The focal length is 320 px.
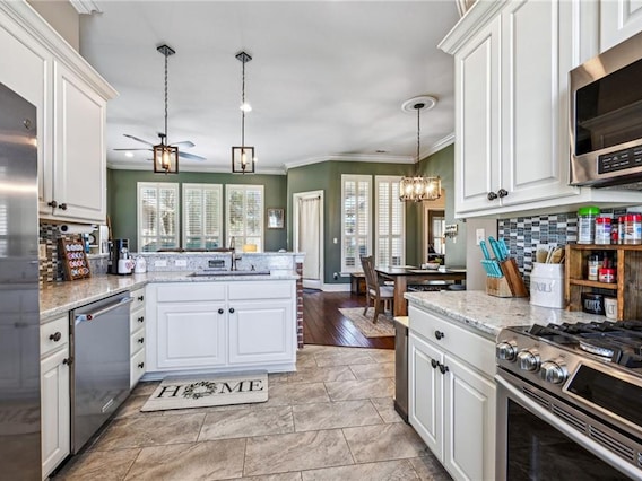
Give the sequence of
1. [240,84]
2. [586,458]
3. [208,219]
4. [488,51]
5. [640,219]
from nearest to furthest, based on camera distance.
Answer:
[586,458]
[640,219]
[488,51]
[240,84]
[208,219]

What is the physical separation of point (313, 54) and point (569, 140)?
262 cm

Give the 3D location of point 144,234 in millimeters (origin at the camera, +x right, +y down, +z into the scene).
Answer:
(-4406, -153, 7806)

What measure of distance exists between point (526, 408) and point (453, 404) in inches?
19.6

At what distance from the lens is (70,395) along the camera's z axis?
1.58m

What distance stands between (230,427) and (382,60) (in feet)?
11.5

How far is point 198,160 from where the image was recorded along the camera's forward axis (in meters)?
6.72

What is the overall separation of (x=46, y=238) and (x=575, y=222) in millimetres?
3381

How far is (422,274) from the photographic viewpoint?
171 inches

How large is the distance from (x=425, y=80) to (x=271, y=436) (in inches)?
151

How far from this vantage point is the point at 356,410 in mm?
2270

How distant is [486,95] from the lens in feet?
5.52

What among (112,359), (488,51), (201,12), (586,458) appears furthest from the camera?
(201,12)

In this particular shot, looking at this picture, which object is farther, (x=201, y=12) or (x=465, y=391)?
(x=201, y=12)

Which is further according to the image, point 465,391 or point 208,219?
point 208,219

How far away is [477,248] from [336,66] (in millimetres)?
2374

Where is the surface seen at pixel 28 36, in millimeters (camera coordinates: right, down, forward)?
(-1583, -1103, 1671)

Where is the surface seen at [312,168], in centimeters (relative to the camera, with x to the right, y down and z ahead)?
(-21, -166, 747)

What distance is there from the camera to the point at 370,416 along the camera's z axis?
2.19m

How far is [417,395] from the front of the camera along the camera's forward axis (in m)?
1.83

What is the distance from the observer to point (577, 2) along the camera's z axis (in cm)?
124

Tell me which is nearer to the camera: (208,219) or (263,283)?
(263,283)

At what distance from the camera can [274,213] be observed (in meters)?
8.48
